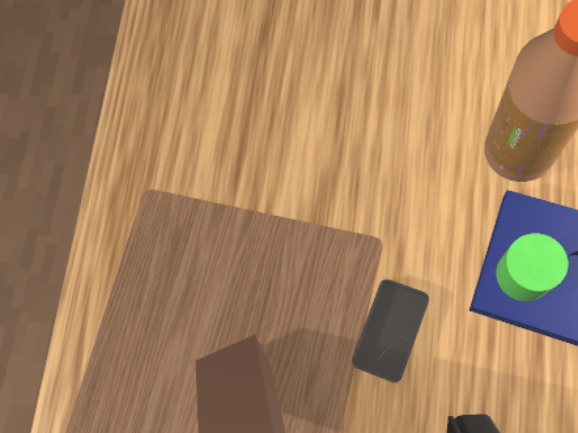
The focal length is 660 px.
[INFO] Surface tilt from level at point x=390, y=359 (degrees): 0
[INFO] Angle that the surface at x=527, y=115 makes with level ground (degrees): 90
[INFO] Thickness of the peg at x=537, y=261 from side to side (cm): 4
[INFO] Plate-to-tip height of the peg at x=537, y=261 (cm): 4
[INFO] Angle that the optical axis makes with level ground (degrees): 71
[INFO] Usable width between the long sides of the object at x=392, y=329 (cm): 4
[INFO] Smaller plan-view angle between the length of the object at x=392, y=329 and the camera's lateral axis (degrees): 68
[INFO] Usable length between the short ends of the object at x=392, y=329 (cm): 7
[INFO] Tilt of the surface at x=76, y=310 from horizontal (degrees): 0
